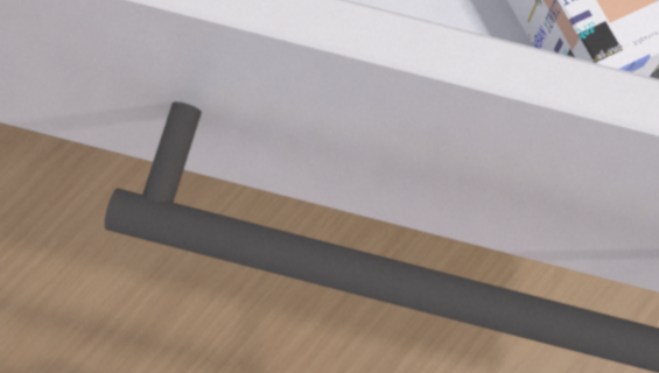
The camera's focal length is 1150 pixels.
Q1. Is distance camera to the spot at pixel (576, 224) smaller than 70 cm? True or false?
A1. True.

Q2. What's the range from the camera to the spot at pixel (81, 240), in centimetres?
A2. Approximately 66.2 cm.

Q3. How much distance separates the camera from the spot at pixel (387, 51), in centimetres?
A3. Approximately 23.1 cm.

Q4. Who's farther from the camera here, the spot at pixel (507, 90) or the spot at pixel (196, 226)?
A4. The spot at pixel (196, 226).

